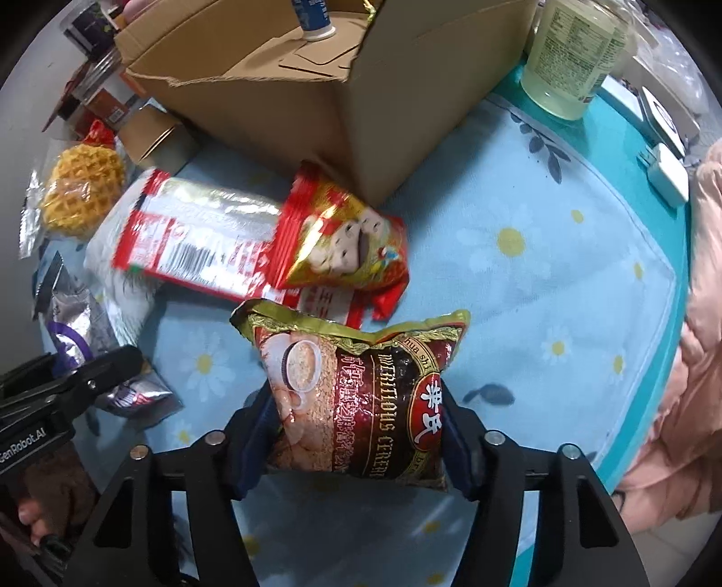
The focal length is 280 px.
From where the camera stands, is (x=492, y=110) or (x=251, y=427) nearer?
(x=251, y=427)

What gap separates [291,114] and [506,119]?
15.7 centimetres

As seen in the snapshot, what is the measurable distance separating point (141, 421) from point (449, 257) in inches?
8.58

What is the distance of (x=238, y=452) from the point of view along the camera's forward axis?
0.068 metres

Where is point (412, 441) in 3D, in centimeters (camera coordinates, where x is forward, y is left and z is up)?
(8.5, -2.0, -4.5)

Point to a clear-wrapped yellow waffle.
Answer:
(84, 194)

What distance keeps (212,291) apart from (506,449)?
13.3 cm

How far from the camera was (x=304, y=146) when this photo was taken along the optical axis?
9.3cm

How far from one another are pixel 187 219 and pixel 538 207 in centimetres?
18.9

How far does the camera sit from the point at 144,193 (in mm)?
111

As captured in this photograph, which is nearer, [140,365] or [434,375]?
[434,375]

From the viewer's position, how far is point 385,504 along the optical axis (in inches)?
4.48

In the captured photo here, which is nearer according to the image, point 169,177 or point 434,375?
point 434,375

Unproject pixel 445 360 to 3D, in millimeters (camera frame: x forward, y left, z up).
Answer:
(101, -34, -20)

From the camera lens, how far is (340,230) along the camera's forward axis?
3.63 inches

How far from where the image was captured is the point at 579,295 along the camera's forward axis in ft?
0.380

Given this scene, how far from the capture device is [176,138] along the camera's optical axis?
0.142 m

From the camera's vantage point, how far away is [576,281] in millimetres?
117
